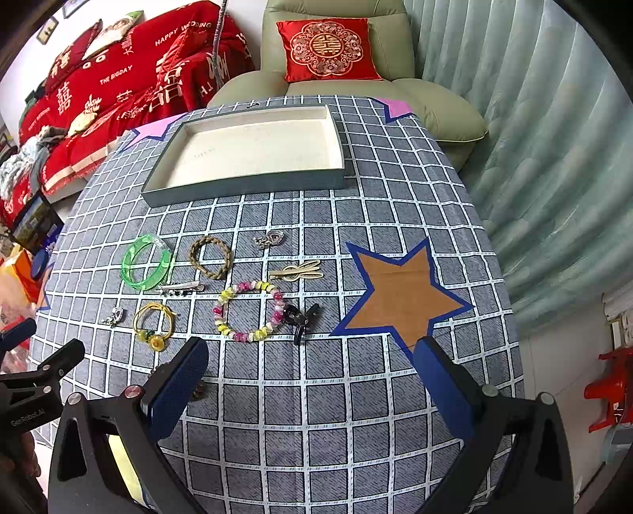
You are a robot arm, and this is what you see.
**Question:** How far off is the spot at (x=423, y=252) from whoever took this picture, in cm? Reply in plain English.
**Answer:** From the viewpoint of this photo, the spot at (x=423, y=252) is 26.3 cm away.

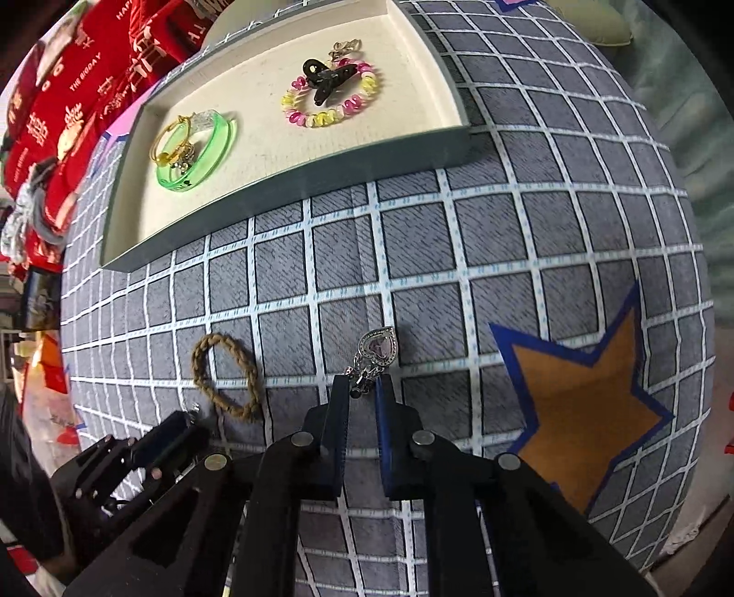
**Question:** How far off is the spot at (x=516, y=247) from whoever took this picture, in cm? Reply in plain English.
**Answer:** From the viewpoint of this photo, the spot at (x=516, y=247) is 12.3 cm away.

